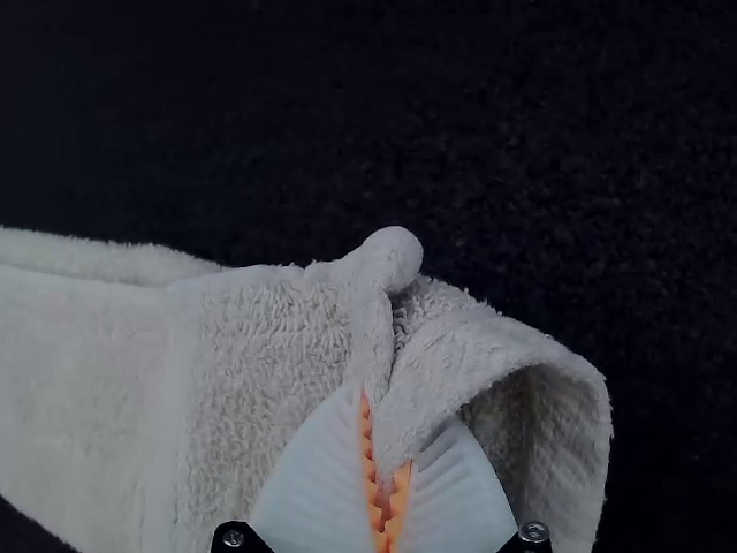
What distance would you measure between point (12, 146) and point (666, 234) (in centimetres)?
27.3

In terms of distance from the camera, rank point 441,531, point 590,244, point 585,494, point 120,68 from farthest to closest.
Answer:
point 120,68, point 590,244, point 585,494, point 441,531

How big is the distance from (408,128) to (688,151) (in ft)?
0.262

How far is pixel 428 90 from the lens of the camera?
176 mm

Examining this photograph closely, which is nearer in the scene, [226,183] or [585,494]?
[585,494]

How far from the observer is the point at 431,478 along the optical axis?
10.5cm

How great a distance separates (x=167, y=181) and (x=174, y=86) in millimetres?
40

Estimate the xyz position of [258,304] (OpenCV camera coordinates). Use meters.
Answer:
(-0.029, 0.004, 0.155)

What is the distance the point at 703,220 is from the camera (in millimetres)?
142

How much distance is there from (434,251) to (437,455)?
6.8 centimetres

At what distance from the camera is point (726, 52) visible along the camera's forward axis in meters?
0.147

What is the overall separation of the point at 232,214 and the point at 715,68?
15.3cm

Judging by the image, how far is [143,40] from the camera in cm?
22.9

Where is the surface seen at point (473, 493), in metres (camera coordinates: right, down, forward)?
(0.016, 0.034, 0.101)

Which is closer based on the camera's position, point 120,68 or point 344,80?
point 344,80

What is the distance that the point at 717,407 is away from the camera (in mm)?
131

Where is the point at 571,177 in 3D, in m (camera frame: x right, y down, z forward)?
(0.050, -0.029, 0.156)

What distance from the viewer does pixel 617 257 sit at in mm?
148

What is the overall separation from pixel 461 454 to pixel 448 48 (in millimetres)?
122

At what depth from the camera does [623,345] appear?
0.143m

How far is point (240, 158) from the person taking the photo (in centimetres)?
19.4

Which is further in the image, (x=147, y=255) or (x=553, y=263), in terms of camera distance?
(x=147, y=255)

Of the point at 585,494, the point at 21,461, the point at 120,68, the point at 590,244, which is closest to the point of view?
the point at 585,494
